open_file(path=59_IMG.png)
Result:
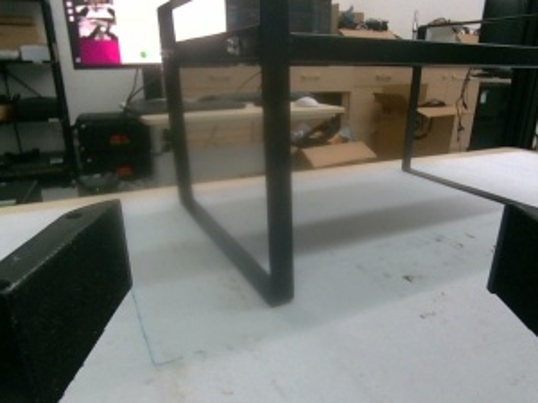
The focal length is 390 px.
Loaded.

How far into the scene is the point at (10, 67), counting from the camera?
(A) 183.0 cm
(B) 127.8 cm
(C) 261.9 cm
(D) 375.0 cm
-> C
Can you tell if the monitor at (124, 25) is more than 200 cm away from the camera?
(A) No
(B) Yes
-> A
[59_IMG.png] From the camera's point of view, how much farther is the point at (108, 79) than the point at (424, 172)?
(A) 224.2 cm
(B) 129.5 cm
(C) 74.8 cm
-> A
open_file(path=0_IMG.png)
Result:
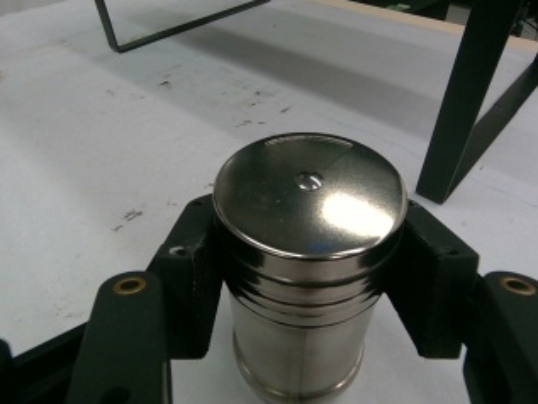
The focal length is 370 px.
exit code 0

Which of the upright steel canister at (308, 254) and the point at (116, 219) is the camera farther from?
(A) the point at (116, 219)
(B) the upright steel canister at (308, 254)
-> A
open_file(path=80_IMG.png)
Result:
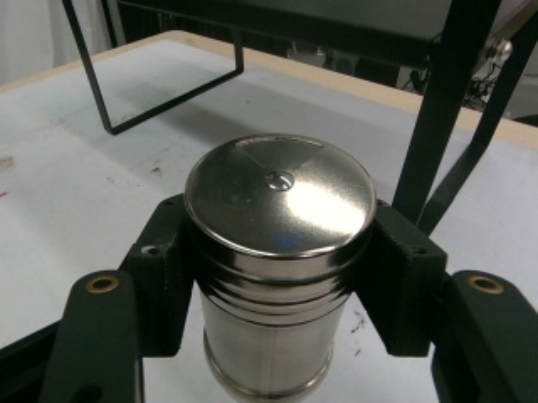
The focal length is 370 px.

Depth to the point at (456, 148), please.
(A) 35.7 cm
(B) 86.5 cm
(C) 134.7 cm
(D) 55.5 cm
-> A
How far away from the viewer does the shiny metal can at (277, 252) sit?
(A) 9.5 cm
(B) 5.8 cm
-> B
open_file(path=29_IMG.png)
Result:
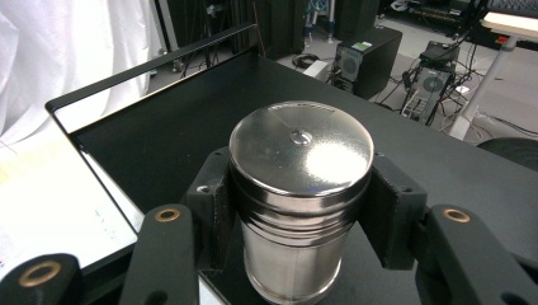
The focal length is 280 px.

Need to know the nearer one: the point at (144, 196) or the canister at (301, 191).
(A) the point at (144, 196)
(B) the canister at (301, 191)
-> B
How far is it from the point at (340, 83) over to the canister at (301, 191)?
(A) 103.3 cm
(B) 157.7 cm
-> B
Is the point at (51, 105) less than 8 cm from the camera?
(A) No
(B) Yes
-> A
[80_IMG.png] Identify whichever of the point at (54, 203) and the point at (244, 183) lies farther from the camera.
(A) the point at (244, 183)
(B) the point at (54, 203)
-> B
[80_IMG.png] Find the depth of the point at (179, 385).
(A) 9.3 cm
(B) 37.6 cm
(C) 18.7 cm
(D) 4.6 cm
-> C
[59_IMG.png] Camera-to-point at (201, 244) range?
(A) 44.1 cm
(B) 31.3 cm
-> B
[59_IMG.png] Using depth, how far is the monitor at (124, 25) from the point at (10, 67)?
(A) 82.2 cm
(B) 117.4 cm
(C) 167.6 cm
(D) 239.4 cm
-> C
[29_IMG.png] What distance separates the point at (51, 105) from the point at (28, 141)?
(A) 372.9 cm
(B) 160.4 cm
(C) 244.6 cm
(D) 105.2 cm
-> B
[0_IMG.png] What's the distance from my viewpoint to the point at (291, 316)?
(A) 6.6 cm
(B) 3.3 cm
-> A
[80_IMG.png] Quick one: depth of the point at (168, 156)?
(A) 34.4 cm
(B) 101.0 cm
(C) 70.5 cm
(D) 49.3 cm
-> A
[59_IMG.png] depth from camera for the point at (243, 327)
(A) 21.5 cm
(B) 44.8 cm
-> A
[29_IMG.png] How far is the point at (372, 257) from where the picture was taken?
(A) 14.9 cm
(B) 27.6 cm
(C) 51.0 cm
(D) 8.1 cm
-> A
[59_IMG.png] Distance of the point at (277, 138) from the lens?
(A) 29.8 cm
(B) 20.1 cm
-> B
